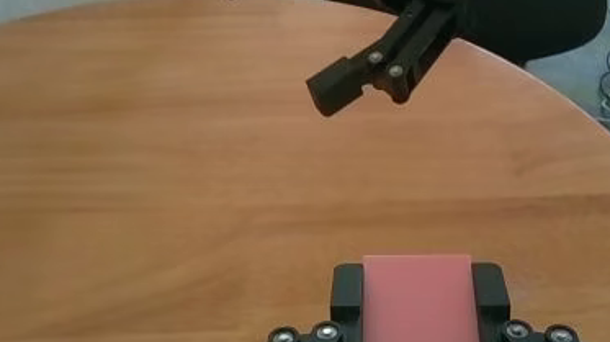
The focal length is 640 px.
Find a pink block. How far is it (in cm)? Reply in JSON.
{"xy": [421, 311], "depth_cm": 15.6}
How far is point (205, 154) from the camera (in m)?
0.382
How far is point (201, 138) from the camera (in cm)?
39.3
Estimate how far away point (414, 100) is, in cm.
42.5
